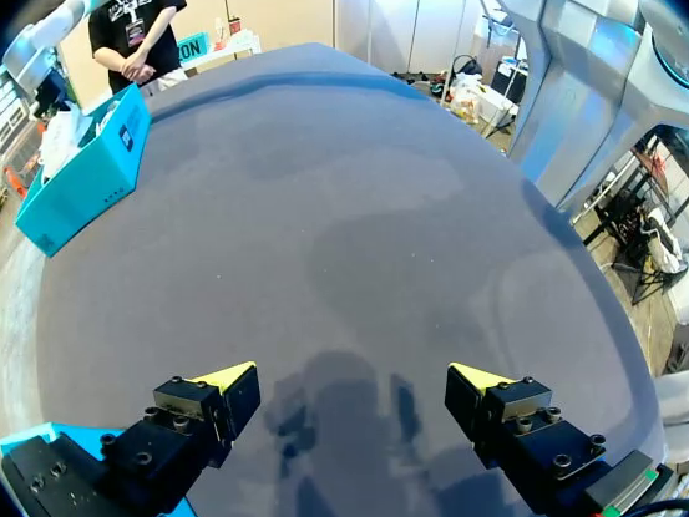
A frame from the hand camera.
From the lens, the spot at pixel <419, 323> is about 24.7 centimeters away.
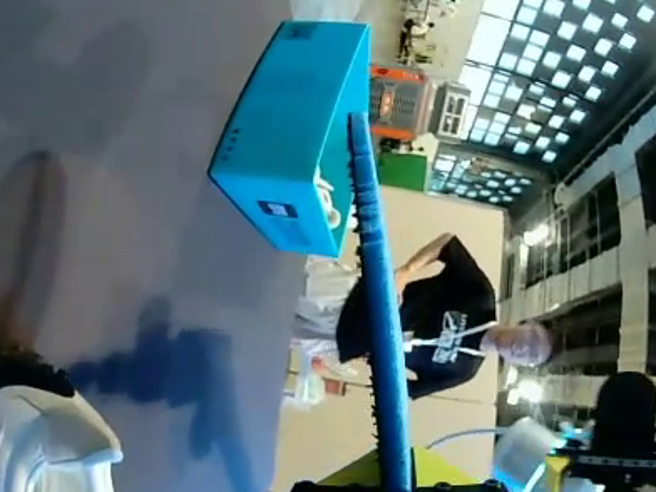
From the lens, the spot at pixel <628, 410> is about 20.4 centimeters away.
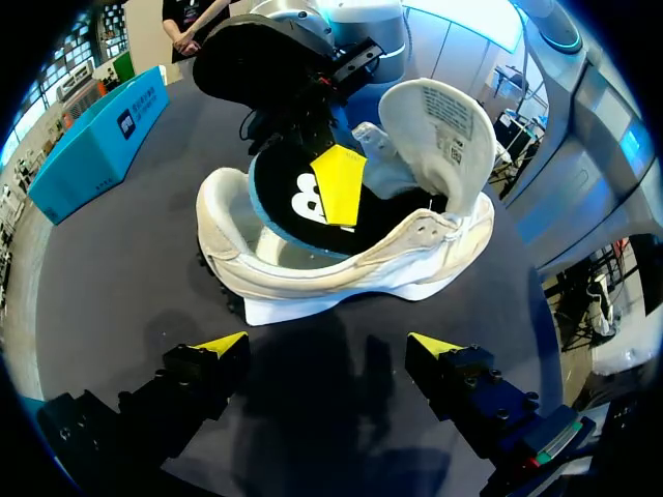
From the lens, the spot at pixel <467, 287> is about 21.0 centimeters away.
